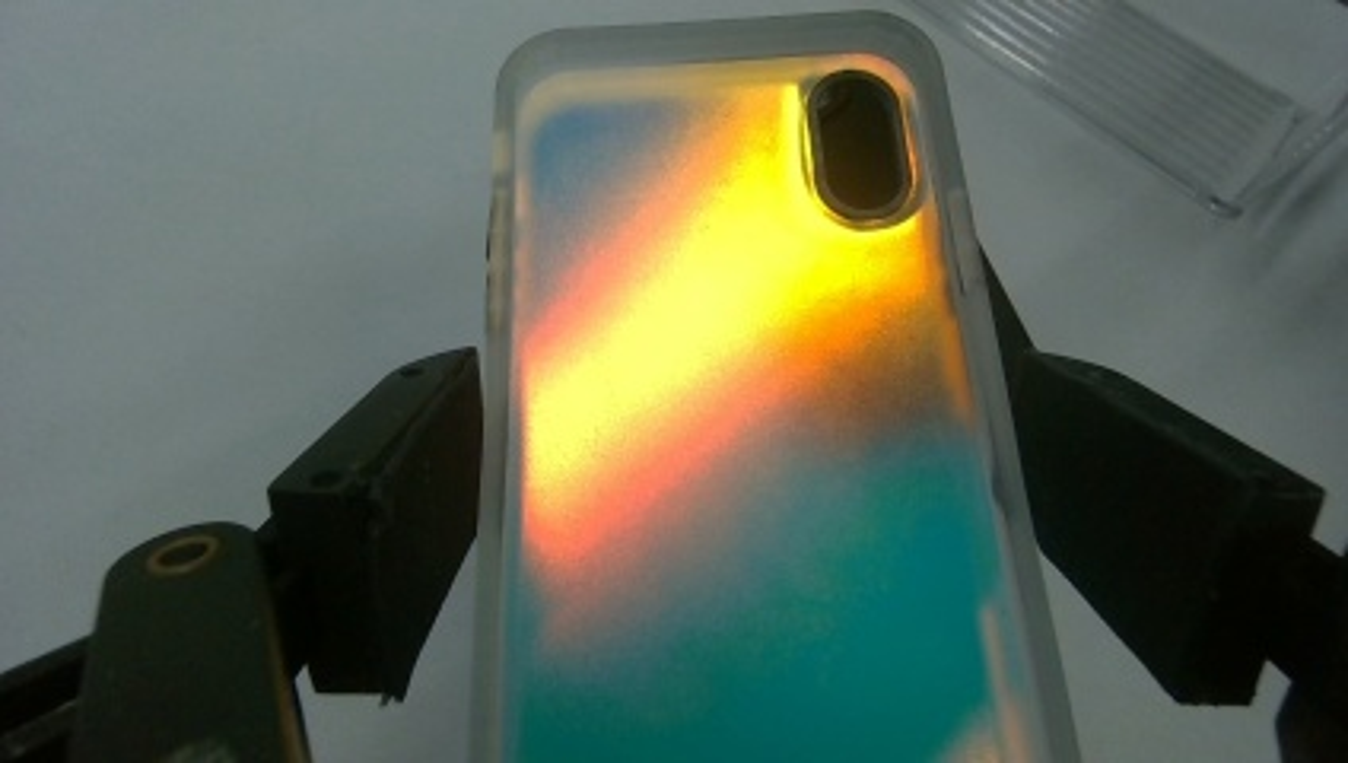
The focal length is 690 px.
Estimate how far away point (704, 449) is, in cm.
8.5
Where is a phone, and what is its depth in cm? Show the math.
Pixel: (761, 599)
Opposite edges: (488, 386), (999, 386)
Span in pixels = 999 - 488 = 511 px
Real span ~ 6.4 cm
Depth = focal length * real span / span in pixels = 690 * 6.4 / 511 = 8.6 cm
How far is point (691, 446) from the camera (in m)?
0.09
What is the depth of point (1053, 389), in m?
0.09
